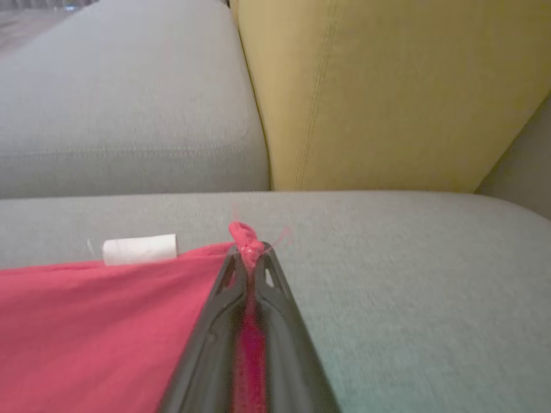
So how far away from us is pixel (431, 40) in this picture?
~28.0 cm
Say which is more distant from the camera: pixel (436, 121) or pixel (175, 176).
pixel (175, 176)
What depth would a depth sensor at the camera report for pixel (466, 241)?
~25.6 cm
